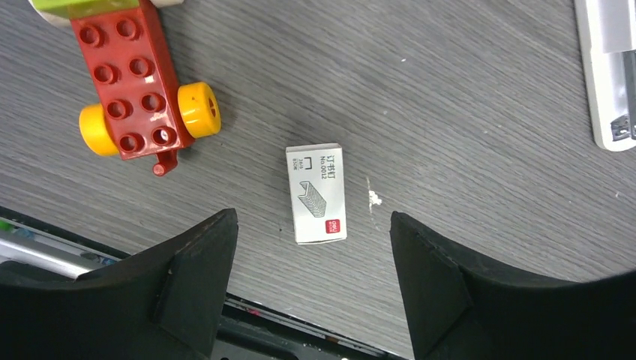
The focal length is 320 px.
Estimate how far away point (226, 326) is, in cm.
21.9
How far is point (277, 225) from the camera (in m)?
0.203
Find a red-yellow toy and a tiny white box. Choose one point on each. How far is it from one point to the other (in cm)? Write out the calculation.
Red-yellow toy: pixel (151, 115), depth ≈ 15.2 cm
Tiny white box: pixel (314, 160), depth ≈ 17.6 cm
Offset in the image plane ≈ 8.0 cm
Depth offset = 17.6 - 15.2 = 2.4 cm
Straight-line distance = sqrt(offset in the image plane^2 + depth offset^2) = sqrt(8.0^2 + 2.4^2) = 8.4 cm
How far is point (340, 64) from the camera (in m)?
0.179
